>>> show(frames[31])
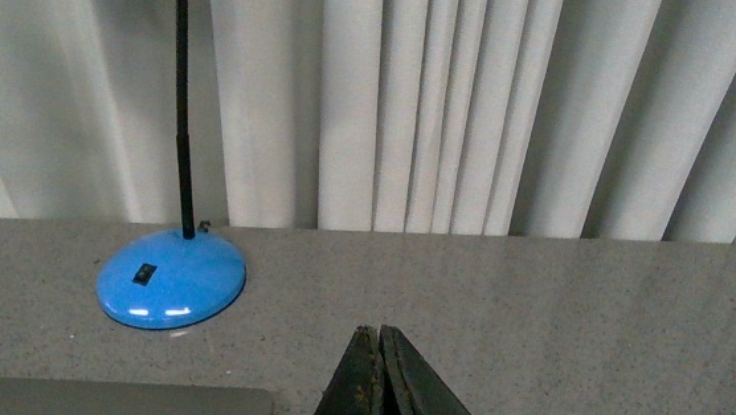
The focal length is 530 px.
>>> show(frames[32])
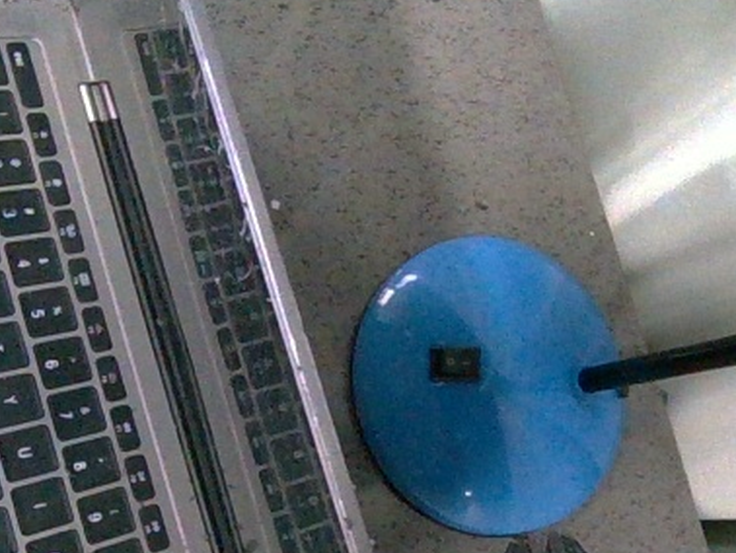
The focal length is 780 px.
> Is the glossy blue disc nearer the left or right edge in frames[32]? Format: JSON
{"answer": "right"}
